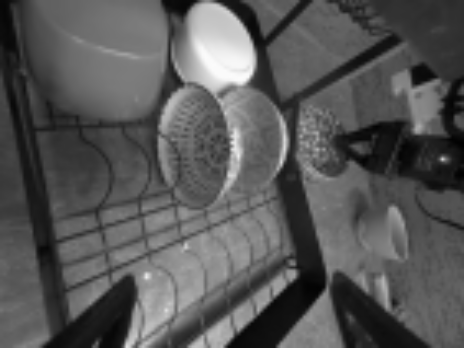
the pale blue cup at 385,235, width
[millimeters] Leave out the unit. 129
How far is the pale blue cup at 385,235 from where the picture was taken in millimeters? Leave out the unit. 430
